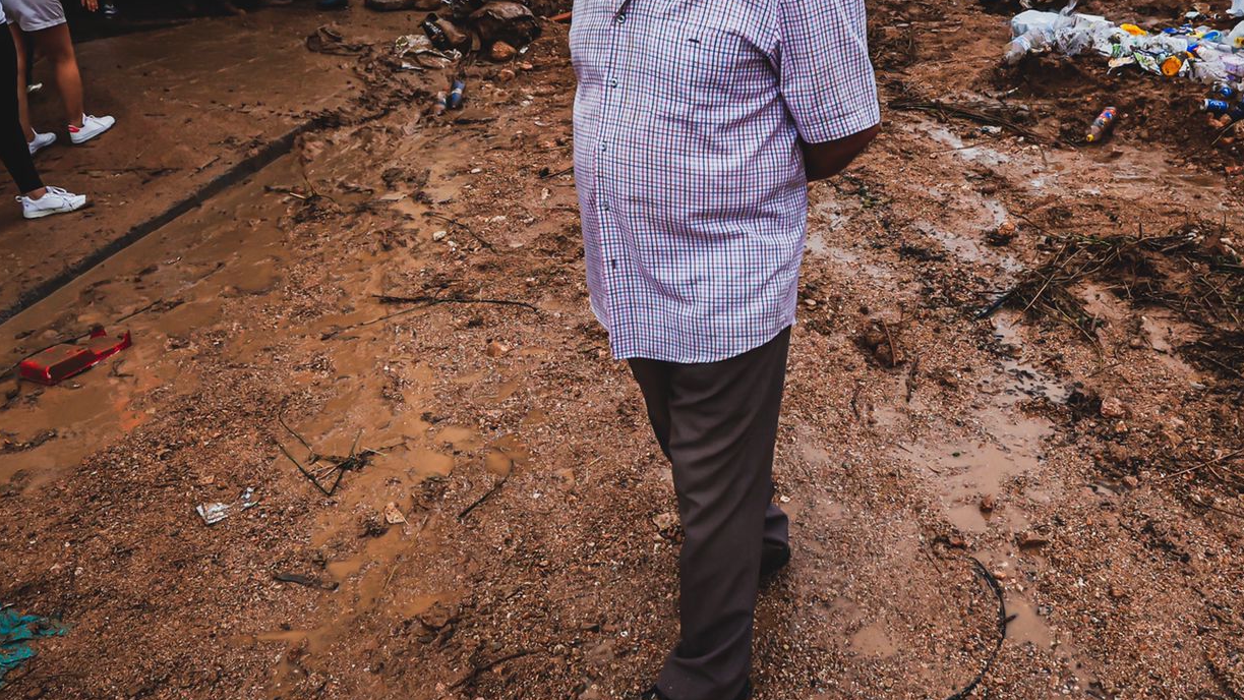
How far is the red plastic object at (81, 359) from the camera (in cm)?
280.0
